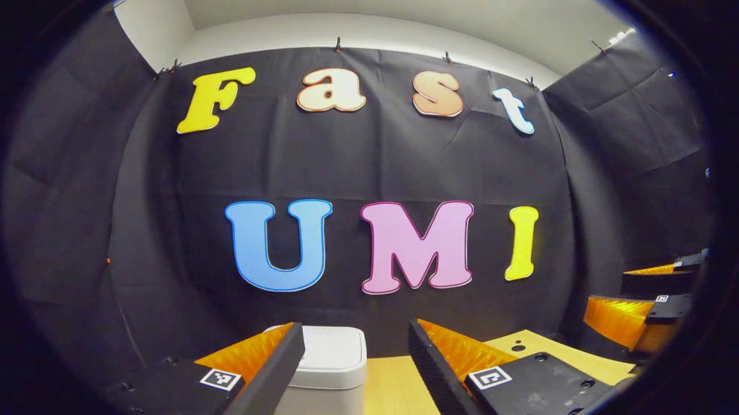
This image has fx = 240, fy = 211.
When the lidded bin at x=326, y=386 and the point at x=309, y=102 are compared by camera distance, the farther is the point at x=309, y=102.
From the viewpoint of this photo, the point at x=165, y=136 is 63.8 cm away.
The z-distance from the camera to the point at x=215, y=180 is 64.9 cm.
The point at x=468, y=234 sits 70.6 cm from the camera.
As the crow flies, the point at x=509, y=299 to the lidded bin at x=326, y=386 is 74.8 cm.
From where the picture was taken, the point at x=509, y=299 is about 70.8 cm away.
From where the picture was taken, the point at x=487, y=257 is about 70.8 cm away.
